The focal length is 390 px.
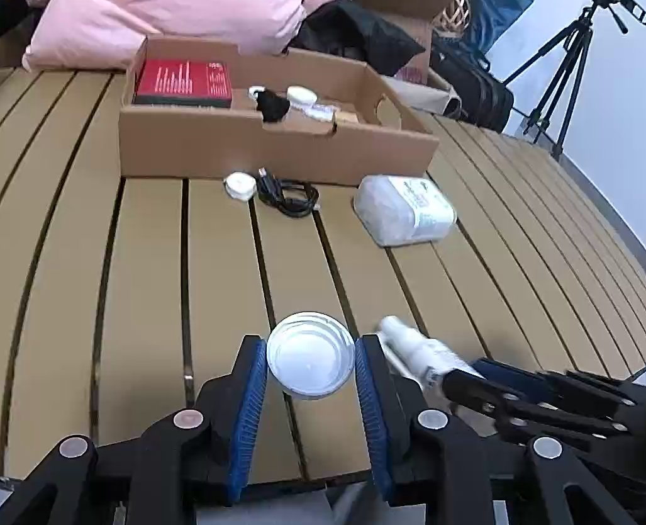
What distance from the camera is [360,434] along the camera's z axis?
223mm

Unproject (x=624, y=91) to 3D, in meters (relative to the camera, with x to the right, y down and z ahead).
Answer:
(1.748, -0.947, 1.550)

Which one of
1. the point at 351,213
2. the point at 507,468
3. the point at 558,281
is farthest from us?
the point at 558,281

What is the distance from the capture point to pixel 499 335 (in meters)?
0.317

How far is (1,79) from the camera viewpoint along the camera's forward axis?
35.4 cm

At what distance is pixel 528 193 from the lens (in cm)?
54.3

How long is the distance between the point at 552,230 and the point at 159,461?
57.1cm

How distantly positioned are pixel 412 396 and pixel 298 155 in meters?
0.283

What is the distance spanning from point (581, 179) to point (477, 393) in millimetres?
2500

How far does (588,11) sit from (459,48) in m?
0.513

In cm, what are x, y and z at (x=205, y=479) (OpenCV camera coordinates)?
(-2.2, 4.2, 6.4)

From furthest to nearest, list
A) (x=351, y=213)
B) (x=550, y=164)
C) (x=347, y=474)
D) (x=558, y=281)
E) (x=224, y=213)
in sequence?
(x=550, y=164)
(x=558, y=281)
(x=351, y=213)
(x=224, y=213)
(x=347, y=474)

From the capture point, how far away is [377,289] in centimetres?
31.0

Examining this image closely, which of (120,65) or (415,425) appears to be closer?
(415,425)

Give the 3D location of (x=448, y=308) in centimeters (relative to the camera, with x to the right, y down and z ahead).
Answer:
(10.8, 4.0, 32.0)

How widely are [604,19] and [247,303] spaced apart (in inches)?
96.82

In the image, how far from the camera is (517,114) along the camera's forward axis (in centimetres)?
116.6

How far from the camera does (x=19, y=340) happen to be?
0.619 ft

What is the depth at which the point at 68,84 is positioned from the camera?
38.7cm

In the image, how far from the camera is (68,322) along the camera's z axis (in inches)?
8.14

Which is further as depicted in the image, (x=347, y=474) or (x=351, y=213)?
(x=351, y=213)

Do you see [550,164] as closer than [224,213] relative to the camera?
No

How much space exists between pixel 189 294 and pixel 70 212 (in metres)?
0.128
